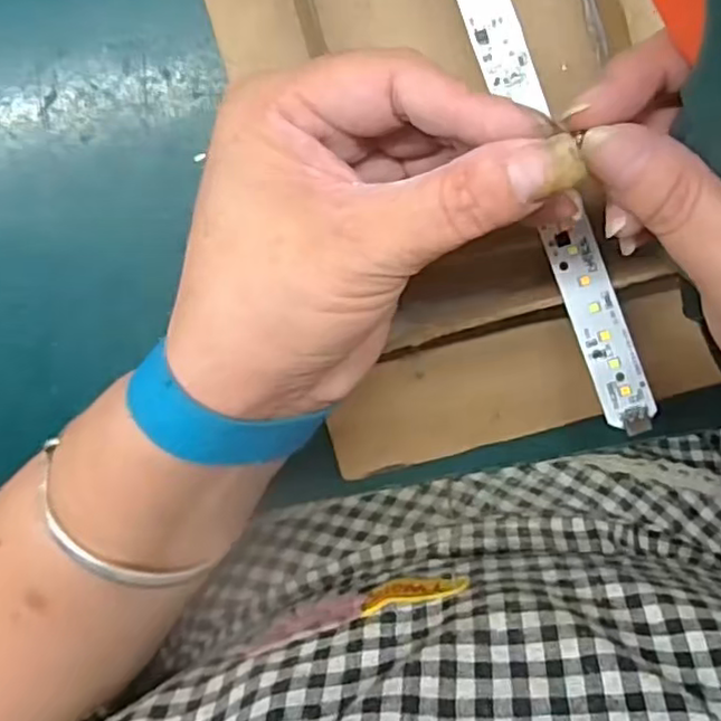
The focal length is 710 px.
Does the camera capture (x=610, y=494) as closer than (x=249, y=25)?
No

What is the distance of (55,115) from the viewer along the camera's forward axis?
11.19 inches

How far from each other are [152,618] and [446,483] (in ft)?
0.410

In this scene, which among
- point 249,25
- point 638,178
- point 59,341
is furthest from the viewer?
point 59,341

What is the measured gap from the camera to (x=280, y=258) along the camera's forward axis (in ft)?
0.569

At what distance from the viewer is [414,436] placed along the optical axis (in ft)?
0.963

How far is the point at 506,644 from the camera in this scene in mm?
220

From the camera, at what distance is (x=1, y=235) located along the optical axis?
0.957ft

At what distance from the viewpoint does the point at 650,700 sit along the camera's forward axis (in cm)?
19.6

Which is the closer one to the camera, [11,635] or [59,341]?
[11,635]

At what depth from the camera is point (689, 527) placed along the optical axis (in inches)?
12.43

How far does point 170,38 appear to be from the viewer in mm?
273

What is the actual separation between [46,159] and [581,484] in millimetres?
261

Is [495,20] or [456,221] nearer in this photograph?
[456,221]

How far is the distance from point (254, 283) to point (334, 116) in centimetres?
4.6

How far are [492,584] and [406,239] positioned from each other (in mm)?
134

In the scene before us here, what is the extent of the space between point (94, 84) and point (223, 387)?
16.1 cm

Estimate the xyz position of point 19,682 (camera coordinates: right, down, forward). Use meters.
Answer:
(-0.101, 0.094, 0.254)

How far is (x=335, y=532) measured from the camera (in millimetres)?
327

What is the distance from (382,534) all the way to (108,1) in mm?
242

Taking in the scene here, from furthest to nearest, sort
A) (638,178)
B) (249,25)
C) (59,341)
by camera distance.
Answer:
(59,341) > (249,25) > (638,178)

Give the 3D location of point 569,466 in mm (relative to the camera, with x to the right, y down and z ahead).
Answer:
(96, 46, 326)

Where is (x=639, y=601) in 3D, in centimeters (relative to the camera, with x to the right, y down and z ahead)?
(8.9, 7.4, 23.1)
